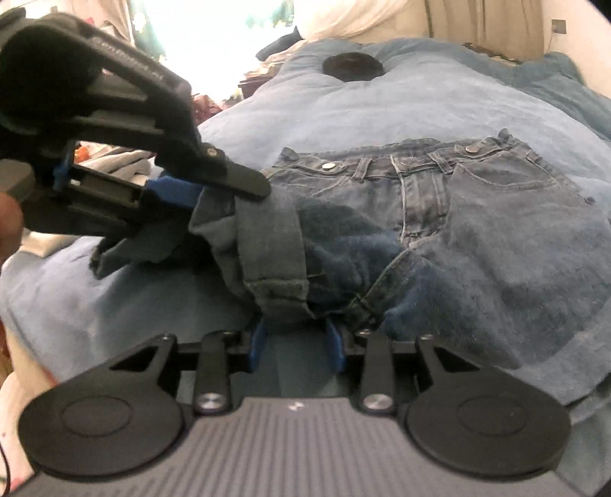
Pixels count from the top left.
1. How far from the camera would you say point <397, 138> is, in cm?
36
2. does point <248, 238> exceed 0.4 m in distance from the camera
No.
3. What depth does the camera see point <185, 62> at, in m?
2.32
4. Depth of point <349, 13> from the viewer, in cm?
144
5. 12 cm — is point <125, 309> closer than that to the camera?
No.
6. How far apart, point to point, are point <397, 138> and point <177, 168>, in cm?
33
